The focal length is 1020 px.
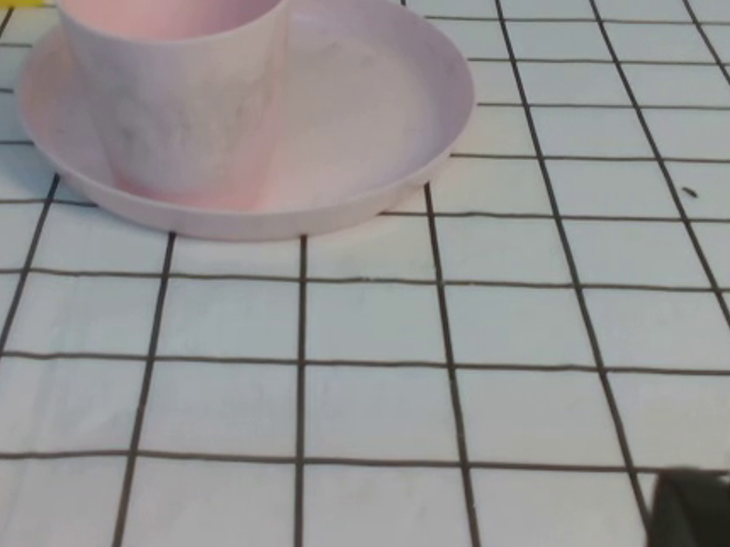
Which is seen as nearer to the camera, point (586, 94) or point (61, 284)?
point (61, 284)

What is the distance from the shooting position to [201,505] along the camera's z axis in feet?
1.05

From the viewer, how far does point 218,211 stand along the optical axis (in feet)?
1.29

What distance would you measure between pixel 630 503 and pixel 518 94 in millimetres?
230

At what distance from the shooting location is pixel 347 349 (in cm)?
37.0

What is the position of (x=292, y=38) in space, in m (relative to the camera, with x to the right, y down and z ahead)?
(-0.037, -0.120, 0.517)

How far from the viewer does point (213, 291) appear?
15.16 inches

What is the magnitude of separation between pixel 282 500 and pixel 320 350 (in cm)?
6.3

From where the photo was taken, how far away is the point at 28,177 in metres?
0.42

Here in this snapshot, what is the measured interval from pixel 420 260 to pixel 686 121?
0.561ft

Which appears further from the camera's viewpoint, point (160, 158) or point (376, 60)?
point (376, 60)

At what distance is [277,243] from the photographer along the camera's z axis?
406 mm

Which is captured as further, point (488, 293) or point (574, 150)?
point (574, 150)

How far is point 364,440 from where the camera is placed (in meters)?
0.34

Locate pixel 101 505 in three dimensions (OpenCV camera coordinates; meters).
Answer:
(-0.082, 0.072, 0.317)

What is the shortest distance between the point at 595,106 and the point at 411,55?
0.09 m

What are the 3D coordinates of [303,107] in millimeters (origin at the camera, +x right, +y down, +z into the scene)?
(-29, -77, 472)

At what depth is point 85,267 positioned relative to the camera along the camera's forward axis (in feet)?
1.28

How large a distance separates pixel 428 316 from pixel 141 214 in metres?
0.12

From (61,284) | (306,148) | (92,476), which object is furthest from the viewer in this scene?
(306,148)

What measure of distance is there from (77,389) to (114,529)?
0.186 feet

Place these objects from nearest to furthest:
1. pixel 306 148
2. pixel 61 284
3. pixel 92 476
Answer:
1. pixel 92 476
2. pixel 61 284
3. pixel 306 148

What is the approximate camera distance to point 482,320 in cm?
38.5
